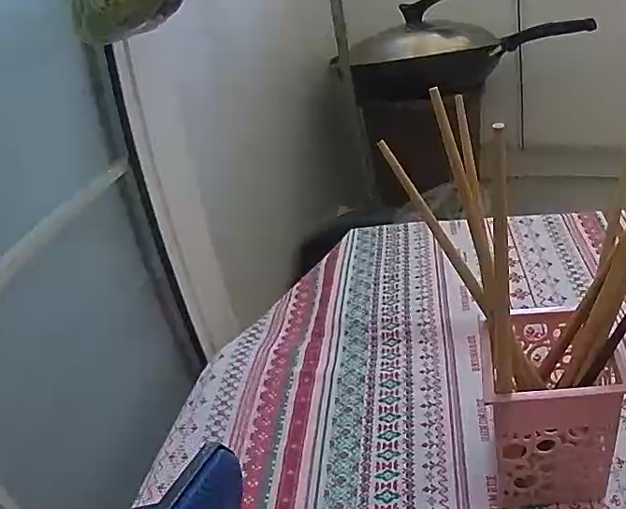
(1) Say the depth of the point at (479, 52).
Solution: The point at (479, 52) sits about 37.2 in away.
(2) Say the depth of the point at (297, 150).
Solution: The point at (297, 150) sits about 42.7 in away.
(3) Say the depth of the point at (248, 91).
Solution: The point at (248, 91) sits about 35.0 in away.
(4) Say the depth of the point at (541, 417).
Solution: The point at (541, 417) sits about 10.7 in away.
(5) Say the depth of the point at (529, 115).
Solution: The point at (529, 115) sits about 48.7 in away.
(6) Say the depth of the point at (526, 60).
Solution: The point at (526, 60) sits about 46.3 in away.
